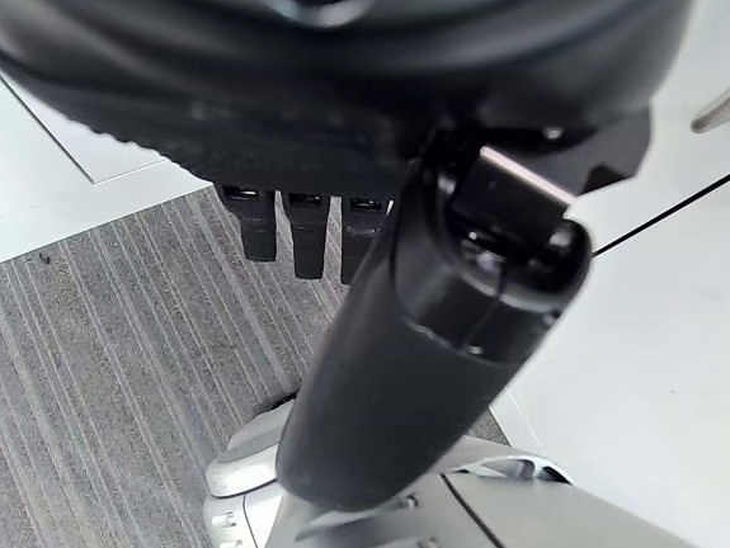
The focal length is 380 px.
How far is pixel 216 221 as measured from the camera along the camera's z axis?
0.647 m

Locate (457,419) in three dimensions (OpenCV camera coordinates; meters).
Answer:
(0.015, 0.024, 0.062)

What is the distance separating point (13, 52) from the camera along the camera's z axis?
5.2cm

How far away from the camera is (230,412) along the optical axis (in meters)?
0.566

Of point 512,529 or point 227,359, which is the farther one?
point 227,359

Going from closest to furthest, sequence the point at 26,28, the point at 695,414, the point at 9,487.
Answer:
the point at 26,28 → the point at 695,414 → the point at 9,487

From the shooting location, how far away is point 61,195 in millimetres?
541

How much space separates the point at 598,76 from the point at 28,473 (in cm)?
74.8

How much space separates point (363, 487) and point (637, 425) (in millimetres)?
365

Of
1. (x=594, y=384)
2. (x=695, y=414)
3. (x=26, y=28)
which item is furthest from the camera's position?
(x=594, y=384)

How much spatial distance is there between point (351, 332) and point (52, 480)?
0.689 m

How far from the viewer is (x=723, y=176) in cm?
18.9

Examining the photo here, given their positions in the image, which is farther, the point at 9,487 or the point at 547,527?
the point at 9,487

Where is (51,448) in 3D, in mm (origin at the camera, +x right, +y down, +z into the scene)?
(-438, 244, 537)

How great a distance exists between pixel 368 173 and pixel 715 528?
17.26 inches

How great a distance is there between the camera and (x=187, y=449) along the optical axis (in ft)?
1.795

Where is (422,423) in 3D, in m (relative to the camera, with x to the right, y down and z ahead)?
(0.010, 0.025, 0.063)

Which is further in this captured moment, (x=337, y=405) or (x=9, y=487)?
(x=9, y=487)

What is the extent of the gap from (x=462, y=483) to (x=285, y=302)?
55.2 centimetres

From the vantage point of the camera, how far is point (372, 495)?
76 millimetres

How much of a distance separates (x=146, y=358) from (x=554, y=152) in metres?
0.646

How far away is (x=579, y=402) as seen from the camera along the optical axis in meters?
0.397

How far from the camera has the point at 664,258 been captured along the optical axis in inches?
9.36
